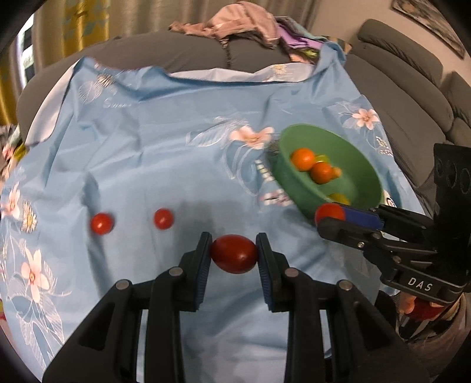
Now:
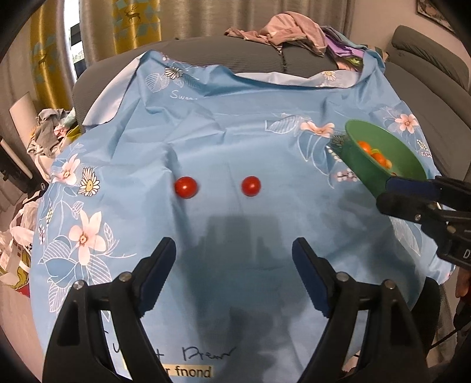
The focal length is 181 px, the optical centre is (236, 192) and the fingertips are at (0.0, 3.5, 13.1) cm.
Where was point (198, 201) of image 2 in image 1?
[114, 237]
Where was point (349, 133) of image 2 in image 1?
[282, 146]
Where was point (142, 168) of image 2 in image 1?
[65, 204]
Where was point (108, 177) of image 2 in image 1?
[42, 212]
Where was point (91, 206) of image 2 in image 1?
[32, 244]
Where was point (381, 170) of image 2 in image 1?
[314, 193]
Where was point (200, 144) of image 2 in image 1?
[118, 168]
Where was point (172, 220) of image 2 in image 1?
[89, 261]
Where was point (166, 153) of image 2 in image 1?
[84, 185]
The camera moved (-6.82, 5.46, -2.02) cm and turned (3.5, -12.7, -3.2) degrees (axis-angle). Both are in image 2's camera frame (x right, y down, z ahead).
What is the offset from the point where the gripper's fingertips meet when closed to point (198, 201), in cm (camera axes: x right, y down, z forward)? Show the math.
Same point in image 1: (114, 237)
Lens distortion: too large to triangulate
Estimated depth ≈ 25.0 cm
Right of the camera = (x − centre x) × depth / focal length = (198 − 236) × 25.0 / 181 = -5.2 cm
Down from the camera = (y − centre y) × depth / focal length = (201 − 192) × 25.0 / 181 = 1.2 cm
Offset = (right, down, depth) − fingertips = (-5.2, 1.2, 25.0) − (0.0, 3.5, 13.1) = (-5.2, -2.3, 11.9) cm
Between the fingers? no
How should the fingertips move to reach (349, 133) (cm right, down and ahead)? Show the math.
Same point in image 1: (282, 146)
Lens distortion: too large to triangulate
Estimated depth ≈ 24.9 cm
Right of the camera ≈ 19.1 cm
Down from the camera ≈ -10.0 cm
Offset = (right, down, depth) − fingertips = (19.1, -10.0, 24.9) − (0.0, 3.5, 13.1) = (19.1, -13.5, 11.8) cm
Between the fingers? no
